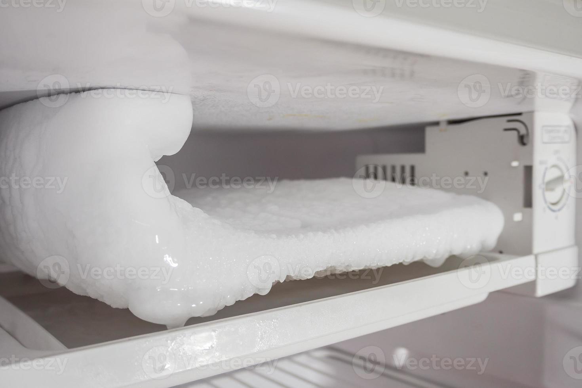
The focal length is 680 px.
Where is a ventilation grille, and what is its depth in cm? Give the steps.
Position in the image: (392, 173)
Edges: (364, 171), (415, 175)
Apparent span = sqrt((415 - 364)^2 + (175 - 171)^2) = 51 px
Physical span: about 4.8 cm
Distance = focal length * physical span / apparent span = 680 * 4.8 / 51 = 64.0 cm
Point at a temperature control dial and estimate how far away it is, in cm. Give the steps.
Position in the image: (554, 187)
Edges: (553, 164), (555, 210)
Apparent span = sqrt((555 - 553)^2 + (210 - 164)^2) = 46 px
Physical span: about 3.6 cm
Distance = focal length * physical span / apparent span = 680 * 3.6 / 46 = 53.2 cm
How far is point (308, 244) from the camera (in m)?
0.39
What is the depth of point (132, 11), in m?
0.28
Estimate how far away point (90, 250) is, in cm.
33.4
